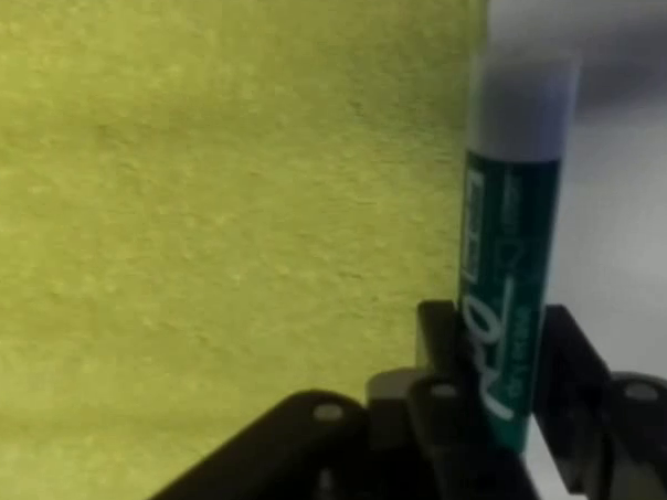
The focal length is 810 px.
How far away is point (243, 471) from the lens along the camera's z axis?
0.348 ft

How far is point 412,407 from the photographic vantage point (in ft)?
0.41

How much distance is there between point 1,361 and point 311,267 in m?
0.10

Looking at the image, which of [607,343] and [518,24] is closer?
[518,24]

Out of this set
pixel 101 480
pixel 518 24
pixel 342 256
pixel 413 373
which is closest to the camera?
pixel 413 373

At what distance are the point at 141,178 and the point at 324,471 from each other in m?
0.14

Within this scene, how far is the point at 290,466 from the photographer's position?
0.11 meters

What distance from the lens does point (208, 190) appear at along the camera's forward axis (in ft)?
0.74

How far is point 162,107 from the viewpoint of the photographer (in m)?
0.22

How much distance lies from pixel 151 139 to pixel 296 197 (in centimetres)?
4.2

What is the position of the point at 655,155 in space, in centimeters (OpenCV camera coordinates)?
(8.5, -2.5, 21.3)

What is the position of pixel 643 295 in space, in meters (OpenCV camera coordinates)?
(0.089, 0.013, 0.231)

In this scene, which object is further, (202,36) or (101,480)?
(101,480)

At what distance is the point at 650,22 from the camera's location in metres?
0.20

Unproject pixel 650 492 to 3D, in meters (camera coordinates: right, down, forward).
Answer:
(0.041, 0.031, 0.103)

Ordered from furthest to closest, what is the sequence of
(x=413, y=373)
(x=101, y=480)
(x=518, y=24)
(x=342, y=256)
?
(x=101, y=480), (x=342, y=256), (x=518, y=24), (x=413, y=373)

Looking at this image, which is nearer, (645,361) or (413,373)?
(413,373)

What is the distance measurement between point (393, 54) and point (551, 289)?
0.270 feet

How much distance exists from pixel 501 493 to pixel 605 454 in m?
0.04

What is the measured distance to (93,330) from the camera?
0.816 ft

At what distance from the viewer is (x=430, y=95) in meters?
0.21

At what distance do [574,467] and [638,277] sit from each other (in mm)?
103

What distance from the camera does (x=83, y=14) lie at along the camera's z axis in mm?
207
